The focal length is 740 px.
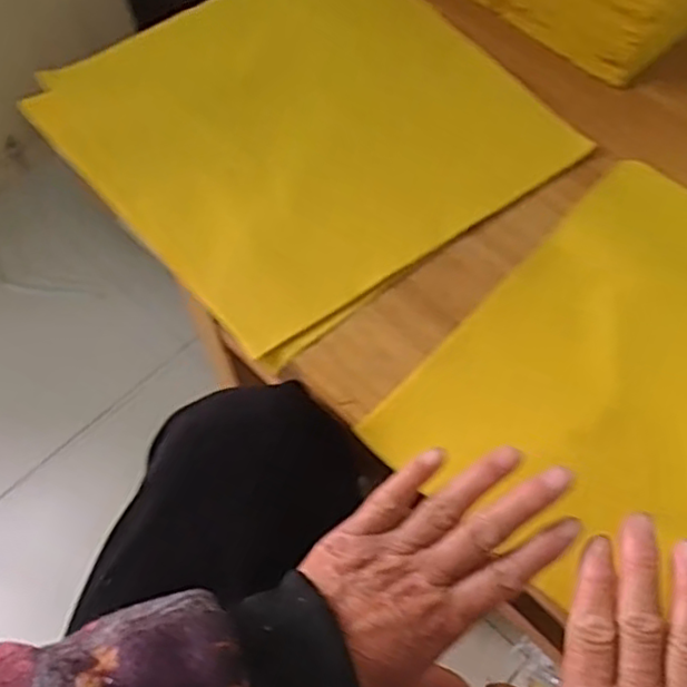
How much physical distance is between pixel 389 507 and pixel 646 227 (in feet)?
0.933

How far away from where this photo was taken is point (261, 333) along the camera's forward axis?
0.475m

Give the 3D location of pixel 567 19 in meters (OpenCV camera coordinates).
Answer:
(0.175, -0.252, 0.591)

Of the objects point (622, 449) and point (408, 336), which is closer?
point (622, 449)

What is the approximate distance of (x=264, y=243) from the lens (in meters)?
0.513

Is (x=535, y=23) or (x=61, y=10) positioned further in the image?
(x=61, y=10)

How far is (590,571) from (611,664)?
1.58 inches

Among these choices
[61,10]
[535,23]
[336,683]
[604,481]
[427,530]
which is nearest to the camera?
[336,683]

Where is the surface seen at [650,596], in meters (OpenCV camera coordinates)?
(0.136, 0.112, 0.314)

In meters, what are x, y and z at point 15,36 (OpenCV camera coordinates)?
(-0.460, -0.429, 1.093)

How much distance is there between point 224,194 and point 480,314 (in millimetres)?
202

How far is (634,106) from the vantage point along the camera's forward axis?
1.906 ft

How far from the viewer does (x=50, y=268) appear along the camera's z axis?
1.201 m

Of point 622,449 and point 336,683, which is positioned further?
point 622,449

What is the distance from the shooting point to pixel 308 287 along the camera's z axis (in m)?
0.494

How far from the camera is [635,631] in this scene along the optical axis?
0.306 metres

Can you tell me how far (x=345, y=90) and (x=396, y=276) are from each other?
0.522 ft

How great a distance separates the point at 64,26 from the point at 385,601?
109.2 centimetres

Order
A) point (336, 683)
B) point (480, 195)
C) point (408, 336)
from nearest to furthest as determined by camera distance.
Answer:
point (336, 683) → point (408, 336) → point (480, 195)

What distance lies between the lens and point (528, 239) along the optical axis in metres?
0.511

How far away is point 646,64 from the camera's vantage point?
57.9 cm

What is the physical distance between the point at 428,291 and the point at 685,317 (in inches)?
6.46

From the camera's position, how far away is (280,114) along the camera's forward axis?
565mm
